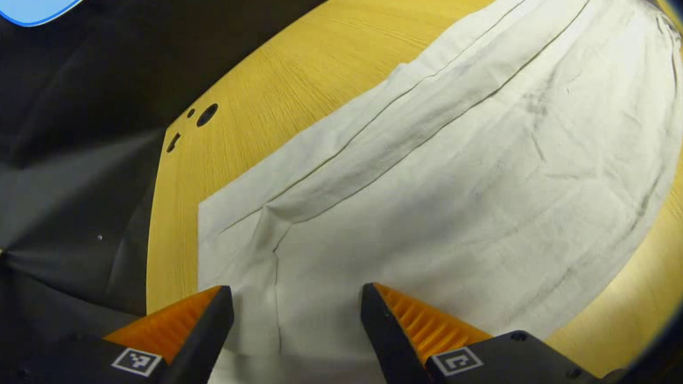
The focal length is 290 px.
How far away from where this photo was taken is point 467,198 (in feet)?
0.49

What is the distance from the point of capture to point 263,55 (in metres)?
0.43

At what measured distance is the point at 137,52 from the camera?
0.985 ft

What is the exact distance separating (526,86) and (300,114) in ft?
0.74

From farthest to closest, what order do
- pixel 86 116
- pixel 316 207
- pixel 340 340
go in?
pixel 86 116 → pixel 316 207 → pixel 340 340

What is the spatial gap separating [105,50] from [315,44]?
0.33m

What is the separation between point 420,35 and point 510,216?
239 mm

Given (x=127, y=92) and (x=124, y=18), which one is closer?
(x=124, y=18)

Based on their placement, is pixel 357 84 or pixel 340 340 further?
pixel 357 84

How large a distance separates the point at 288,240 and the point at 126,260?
0.53 metres

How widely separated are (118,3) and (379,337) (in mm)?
509

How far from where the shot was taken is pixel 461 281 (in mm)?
129

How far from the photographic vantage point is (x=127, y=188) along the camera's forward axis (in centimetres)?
46.5

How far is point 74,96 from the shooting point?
0.28 m

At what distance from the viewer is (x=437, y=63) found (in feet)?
0.70

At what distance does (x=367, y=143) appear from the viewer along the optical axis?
20.6 cm

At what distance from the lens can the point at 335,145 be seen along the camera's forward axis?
22.6 cm

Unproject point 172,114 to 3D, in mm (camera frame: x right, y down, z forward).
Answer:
(-330, -170, 462)

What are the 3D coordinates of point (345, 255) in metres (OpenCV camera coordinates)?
(0.003, 0.045, 0.171)

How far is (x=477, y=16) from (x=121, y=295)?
30.85 inches

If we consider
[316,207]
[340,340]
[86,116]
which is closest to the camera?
[340,340]

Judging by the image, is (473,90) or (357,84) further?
(357,84)

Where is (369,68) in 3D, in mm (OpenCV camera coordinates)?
(34, -146, 270)
